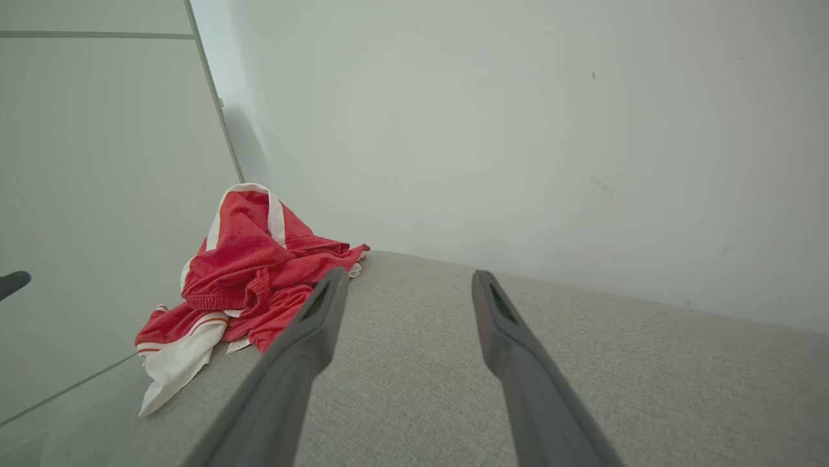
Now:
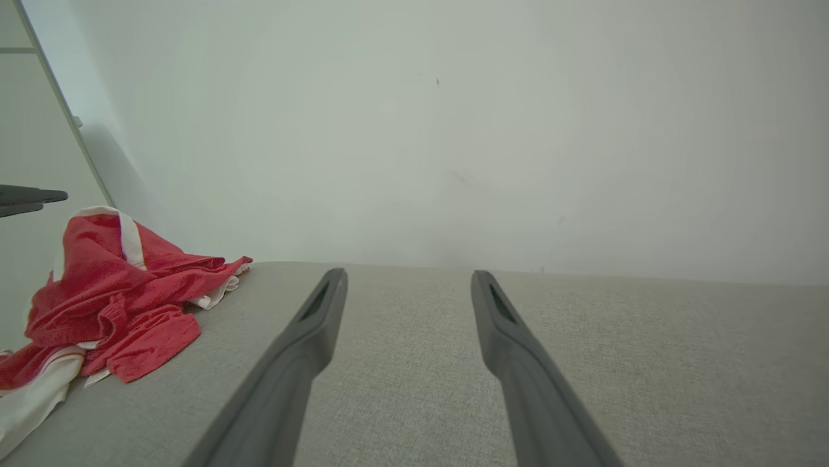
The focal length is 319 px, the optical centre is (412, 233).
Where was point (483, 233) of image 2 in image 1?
[621, 253]
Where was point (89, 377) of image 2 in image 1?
[230, 344]
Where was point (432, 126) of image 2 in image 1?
[578, 126]
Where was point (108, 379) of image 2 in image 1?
[248, 349]
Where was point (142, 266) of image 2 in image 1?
[284, 244]
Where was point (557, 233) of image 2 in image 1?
[722, 266]
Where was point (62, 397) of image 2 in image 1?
[207, 359]
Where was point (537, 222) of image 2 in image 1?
[698, 249]
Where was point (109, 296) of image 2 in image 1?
[256, 269]
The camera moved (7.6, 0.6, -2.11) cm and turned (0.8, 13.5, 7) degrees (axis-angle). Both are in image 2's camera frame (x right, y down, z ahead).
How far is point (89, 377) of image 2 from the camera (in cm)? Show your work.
Match in image 1: (230, 344)
Lens distortion: too large to triangulate
Depth ≈ 31.4 cm
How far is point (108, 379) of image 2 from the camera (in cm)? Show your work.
Match in image 1: (248, 349)
Lens distortion: too large to triangulate
Depth ≈ 30.6 cm
